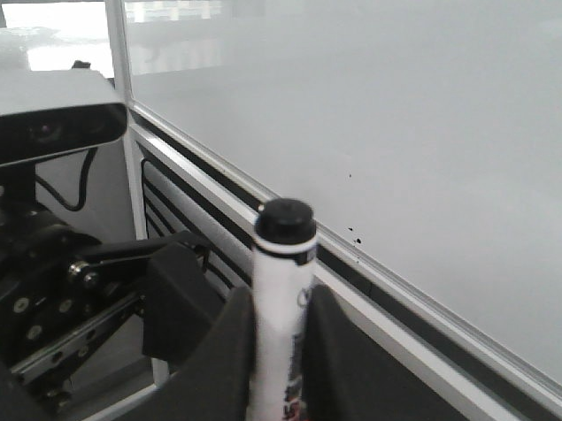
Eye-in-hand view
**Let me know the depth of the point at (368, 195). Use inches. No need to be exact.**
13 in

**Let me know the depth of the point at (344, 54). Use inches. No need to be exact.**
12 in

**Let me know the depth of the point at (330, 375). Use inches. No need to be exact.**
3 in

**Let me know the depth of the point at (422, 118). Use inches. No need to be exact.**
11 in

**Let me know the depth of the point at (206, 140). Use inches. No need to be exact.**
21 in

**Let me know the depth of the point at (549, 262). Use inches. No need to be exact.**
10 in

